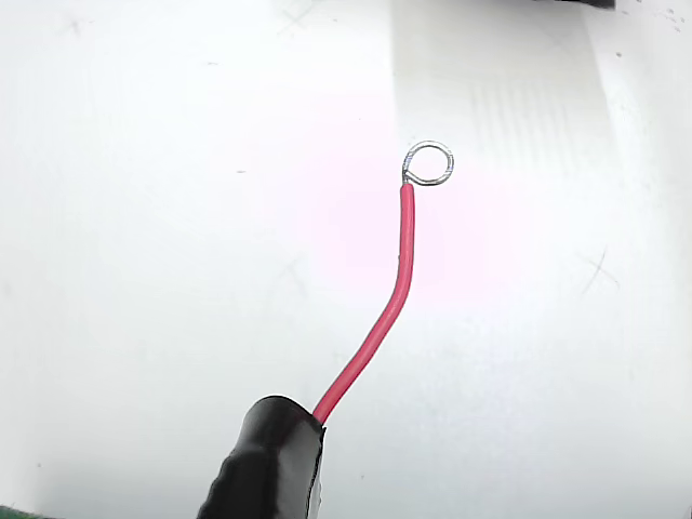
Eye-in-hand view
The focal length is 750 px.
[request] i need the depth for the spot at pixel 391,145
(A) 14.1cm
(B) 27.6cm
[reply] (B)
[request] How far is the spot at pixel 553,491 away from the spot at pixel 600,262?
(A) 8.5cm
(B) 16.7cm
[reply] (A)
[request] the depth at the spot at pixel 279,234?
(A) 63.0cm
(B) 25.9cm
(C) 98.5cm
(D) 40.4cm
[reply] (B)
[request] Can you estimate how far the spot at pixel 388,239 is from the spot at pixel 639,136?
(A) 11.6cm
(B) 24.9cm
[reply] (A)
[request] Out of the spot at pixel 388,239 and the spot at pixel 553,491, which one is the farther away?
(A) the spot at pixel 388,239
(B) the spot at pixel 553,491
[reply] (A)
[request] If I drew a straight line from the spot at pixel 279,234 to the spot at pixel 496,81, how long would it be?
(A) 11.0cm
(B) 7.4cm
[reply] (A)
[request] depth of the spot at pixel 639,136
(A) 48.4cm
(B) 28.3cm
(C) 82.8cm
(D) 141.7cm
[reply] (B)
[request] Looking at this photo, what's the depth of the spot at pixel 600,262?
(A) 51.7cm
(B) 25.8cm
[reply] (B)
